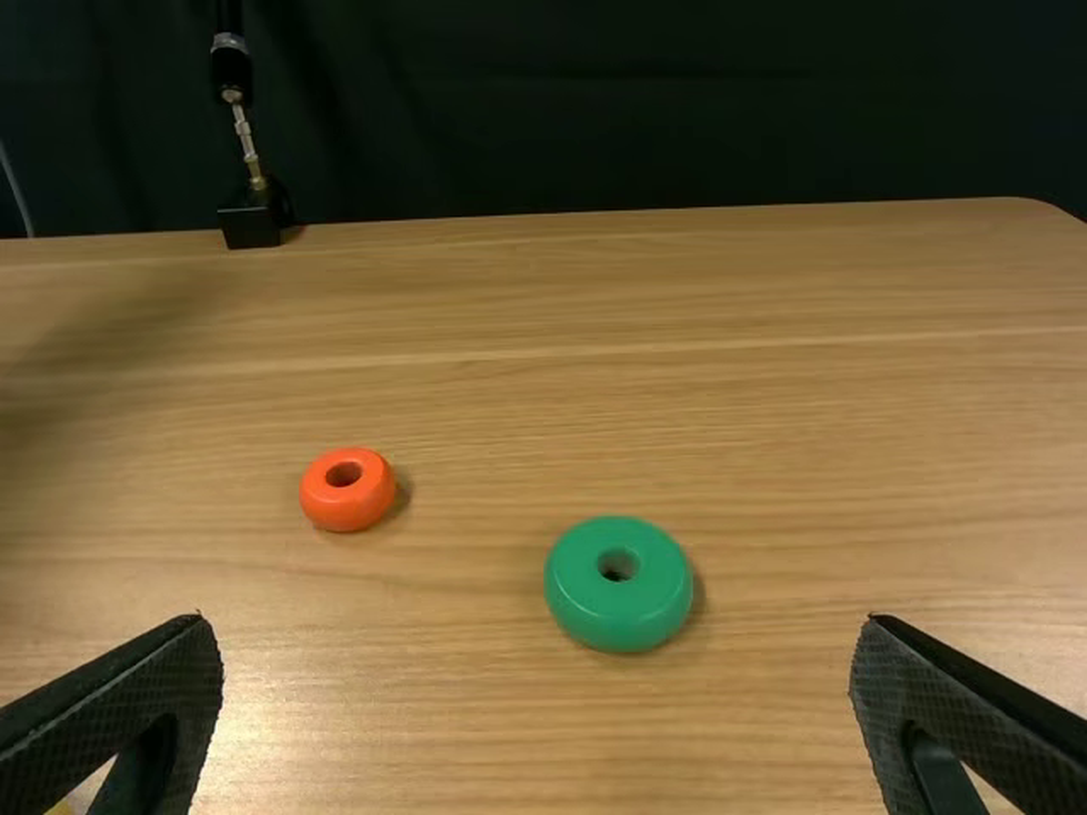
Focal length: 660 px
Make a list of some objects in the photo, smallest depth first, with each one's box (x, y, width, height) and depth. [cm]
- green ring: [545, 516, 150, 136]; 24.9 cm
- orange ring: [299, 448, 97, 83]; 29.7 cm

